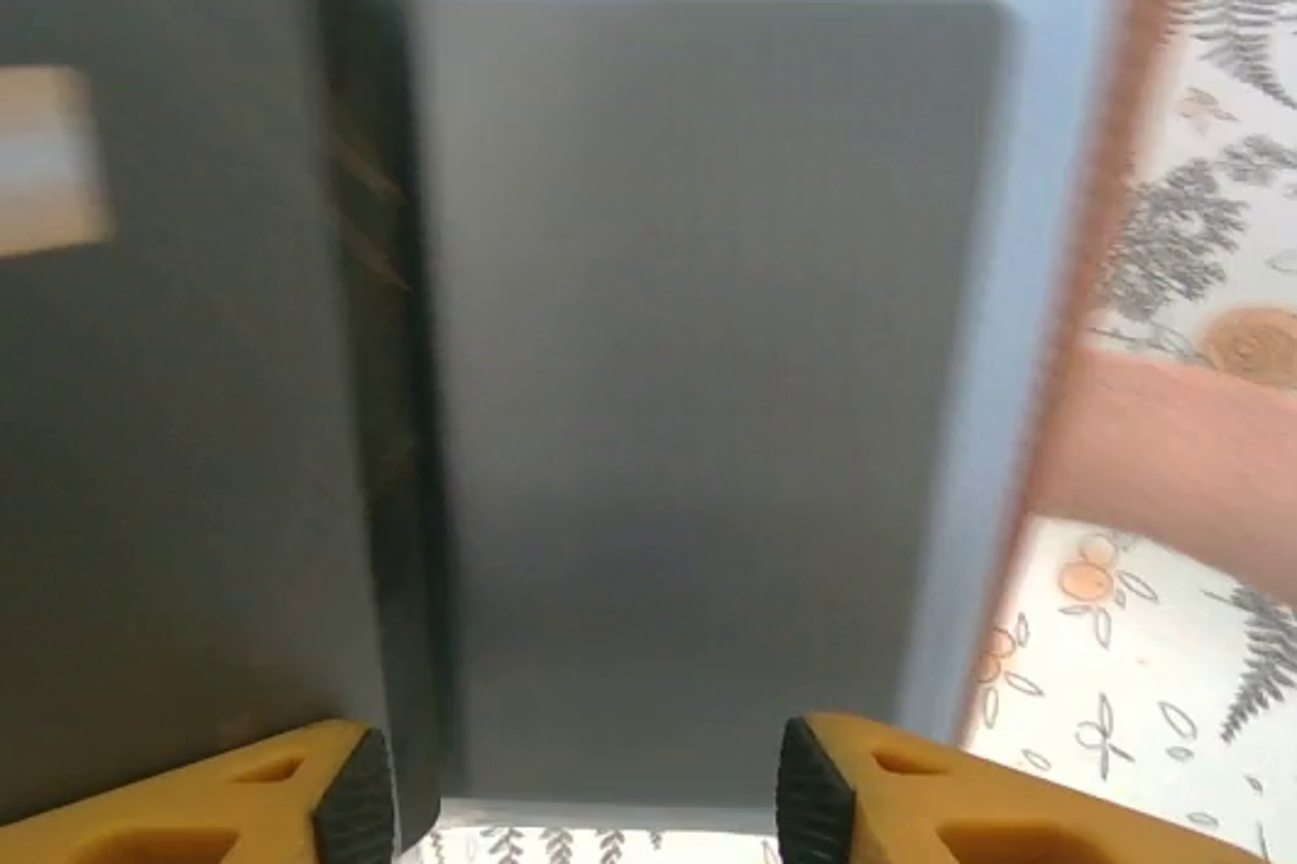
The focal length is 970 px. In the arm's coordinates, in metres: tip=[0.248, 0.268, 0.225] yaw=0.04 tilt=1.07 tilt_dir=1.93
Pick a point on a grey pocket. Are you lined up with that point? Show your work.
Grey pocket: at (701, 368)
Going straight down, the gripper lands at: (680, 795)
Error right in the picture ~ 0.019 m
Error up in the picture ~ 0.033 m
Picture right, in the arm's axes = (cos(yaw), sin(yaw)) = (cos(0.04), sin(0.04)) = (0.999, 0.040)
Picture up, in the arm's axes = (-sin(yaw), cos(yaw)) = (-0.040, 0.999)
Move = error right * picture right + error up * picture up = 0.019 * (0.999, 0.040) + 0.033 * (-0.040, 0.999) = (0.018, 0.034) m
New position = tip + move = (0.248, 0.268) + (0.018, 0.034) = (0.266, 0.302) m
Distance to move = sqrt(0.018**2 + 0.034**2) = 0.038 m
Lined up (within 0.02 m)? 0.038 >= 0.02, so no
